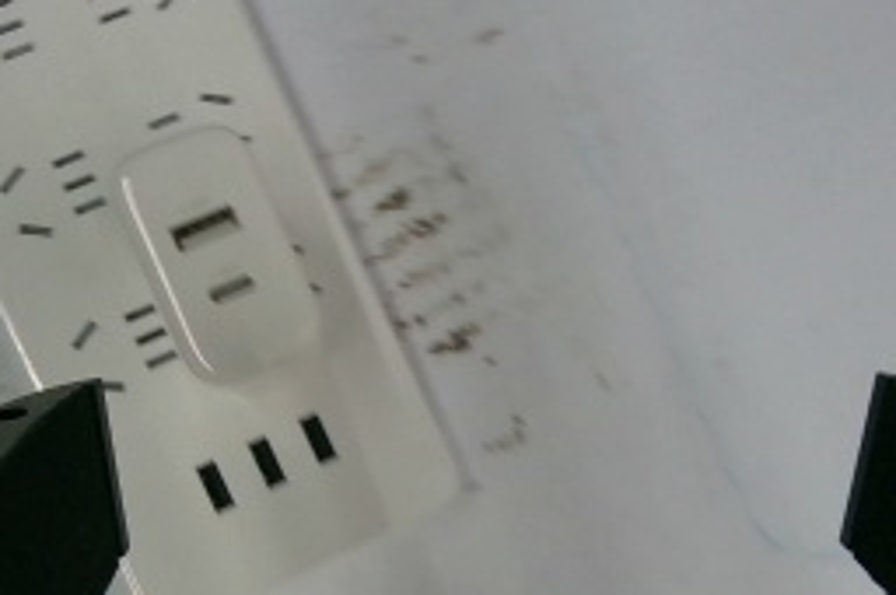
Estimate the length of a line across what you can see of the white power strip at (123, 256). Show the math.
Real span ≈ 8.5 cm
Edge pixels: (1, 313), (315, 168)
Span in the image = √((315 - 1)² + (313 - 168)²) = 346 px
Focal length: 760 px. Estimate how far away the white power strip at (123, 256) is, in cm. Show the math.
Depth = focal length · real span / span in the image = 760 · 8.5 / 346 = 18.7 cm
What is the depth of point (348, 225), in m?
0.224
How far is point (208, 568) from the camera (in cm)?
18.8
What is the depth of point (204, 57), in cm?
19.3
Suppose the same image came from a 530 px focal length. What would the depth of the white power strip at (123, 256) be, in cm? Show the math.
Depth = focal length · real span / span in the image = 530 · 8.5 / 346 = 13.0 cm
